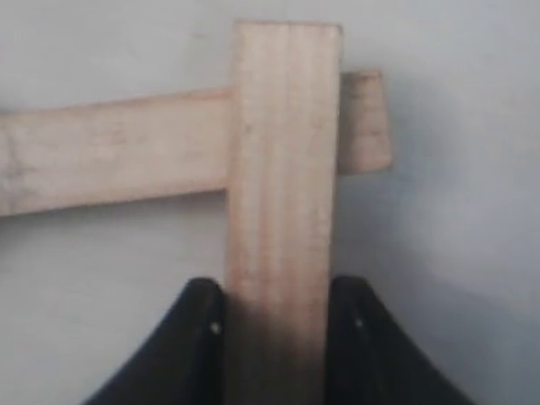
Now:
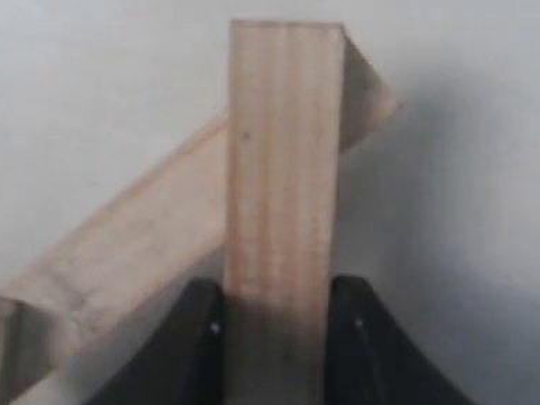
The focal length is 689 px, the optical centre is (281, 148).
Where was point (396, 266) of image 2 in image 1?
hidden
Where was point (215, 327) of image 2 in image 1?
on the gripper
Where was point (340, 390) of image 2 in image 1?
on the gripper
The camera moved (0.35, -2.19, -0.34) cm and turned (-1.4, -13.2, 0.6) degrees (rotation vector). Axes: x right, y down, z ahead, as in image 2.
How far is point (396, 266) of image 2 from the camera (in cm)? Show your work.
Same point in image 1: hidden, so can't triangulate
Depth by eye ≈ 14.5 cm
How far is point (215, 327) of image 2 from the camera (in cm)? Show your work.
Same point in image 1: it moves with the camera, so can't triangulate
Depth by eye ≈ 9.5 cm
